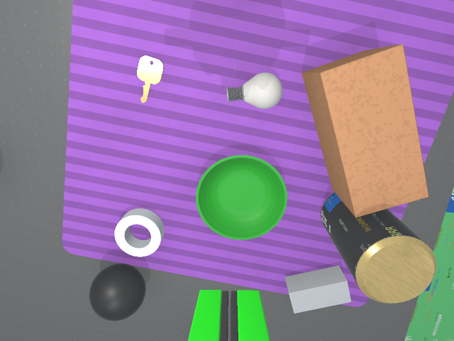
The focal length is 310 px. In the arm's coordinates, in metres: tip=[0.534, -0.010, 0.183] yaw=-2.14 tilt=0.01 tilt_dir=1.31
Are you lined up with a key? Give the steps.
Key: pixel (149, 74)
Where the gripper would land: (233, 157)
Error right in the image ≈ -0.090 m
Error up in the image ≈ 0.084 m
Image right, in the arm's axes = (cos(yaw), sin(yaw)) = (cos(-2.14), sin(-2.14)) = (-0.539, -0.842)
Image up, in the arm's axes = (-sin(yaw), cos(yaw)) = (0.842, -0.539)
Move = error right × image right + error up × image up = -0.090 × (-0.539, -0.842) + 0.084 × (0.842, -0.539) = (0.119, 0.031) m
Goal = tip + move = (0.534, -0.010) + (0.119, 0.031) = (0.653, 0.021) m
Distance to move = √(0.119² + 0.031²) = 0.123 m
Lined up (within 0.02 m)? 0.123 ≥ 0.02, so no
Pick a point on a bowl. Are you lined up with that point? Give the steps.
Bowl: pixel (241, 197)
Where the gripper would land: (233, 157)
Error right in the image ≈ 0.011 m
Error up in the image ≈ -0.054 m
Image right, in the arm's axes = (cos(yaw), sin(yaw)) = (cos(-2.14), sin(-2.14)) = (-0.539, -0.842)
Image up, in the arm's axes = (-sin(yaw), cos(yaw)) = (0.842, -0.539)
Move = error right × image right + error up × image up = 0.011 × (-0.539, -0.842) + (-0.054) × (0.842, -0.539) = (-0.051, 0.020) m
Goal = tip + move = (0.534, -0.010) + (-0.051, 0.020) = (0.483, 0.010) m
Distance to move = √((-0.051)² + 0.020²) = 0.055 m
Lined up (within 0.02 m)? 0.055 ≥ 0.02, so no
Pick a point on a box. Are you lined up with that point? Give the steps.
Box: pixel (368, 129)
Where the gripper would land: (233, 157)
Error right in the image ≈ 0.115 m
Error up in the image ≈ 0.041 m
Image right, in the arm's axes = (cos(yaw), sin(yaw)) = (cos(-2.14), sin(-2.14)) = (-0.539, -0.842)
Image up, in the arm's axes = (-sin(yaw), cos(yaw)) = (0.842, -0.539)
Move = error right × image right + error up × image up = 0.115 × (-0.539, -0.842) + 0.041 × (0.842, -0.539) = (-0.027, -0.119) m
Goal = tip + move = (0.534, -0.010) + (-0.027, -0.119) = (0.507, -0.129) m
Distance to move = √((-0.027)² + (-0.119)²) = 0.122 m
Lined up (within 0.02 m)? 0.122 ≥ 0.02, so no
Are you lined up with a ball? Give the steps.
Ball: pixel (117, 292)
Where the gripper would land: (233, 157)
Error right in the image ≈ -0.128 m
Error up in the image ≈ -0.149 m
Image right, in the arm's axes = (cos(yaw), sin(yaw)) = (cos(-2.14), sin(-2.14)) = (-0.539, -0.842)
Image up, in the arm's axes = (-sin(yaw), cos(yaw)) = (0.842, -0.539)
Move = error right × image right + error up × image up = -0.128 × (-0.539, -0.842) + (-0.149) × (0.842, -0.539) = (-0.056, 0.188) m
Goal = tip + move = (0.534, -0.010) + (-0.056, 0.188) = (0.478, 0.178) m
Distance to move = √((-0.056)² + 0.188²) = 0.196 m
Lined up (within 0.02 m)? 0.196 ≥ 0.02, so no
